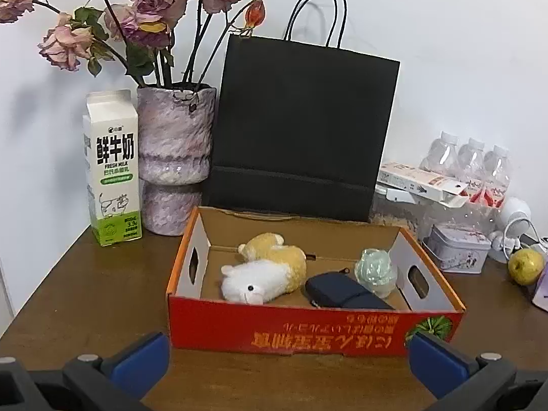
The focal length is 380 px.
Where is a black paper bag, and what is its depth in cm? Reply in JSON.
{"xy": [302, 127], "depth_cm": 53.6}
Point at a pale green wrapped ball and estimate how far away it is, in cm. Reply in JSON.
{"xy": [375, 271], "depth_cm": 50.2}
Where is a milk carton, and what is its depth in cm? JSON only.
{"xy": [111, 167], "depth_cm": 49.8}
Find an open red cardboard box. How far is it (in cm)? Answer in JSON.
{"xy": [302, 334], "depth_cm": 38.4}
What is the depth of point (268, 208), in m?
0.588
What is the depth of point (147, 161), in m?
0.533
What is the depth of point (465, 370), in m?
0.096
